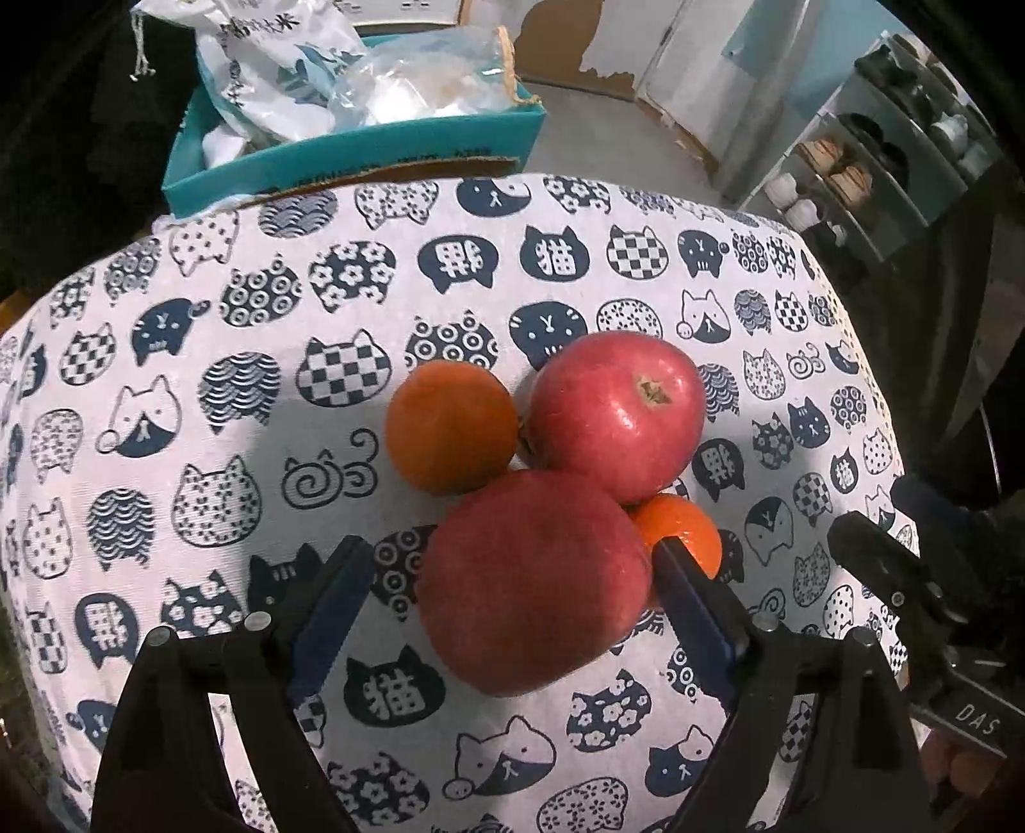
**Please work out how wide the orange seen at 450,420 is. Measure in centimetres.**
That'd be about 4 cm.

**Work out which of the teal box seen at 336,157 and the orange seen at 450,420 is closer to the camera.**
The orange.

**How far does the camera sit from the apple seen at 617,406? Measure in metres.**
It's roughly 0.12 m from the lens.

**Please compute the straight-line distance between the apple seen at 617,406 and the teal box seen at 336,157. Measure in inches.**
Estimated: 12 in.

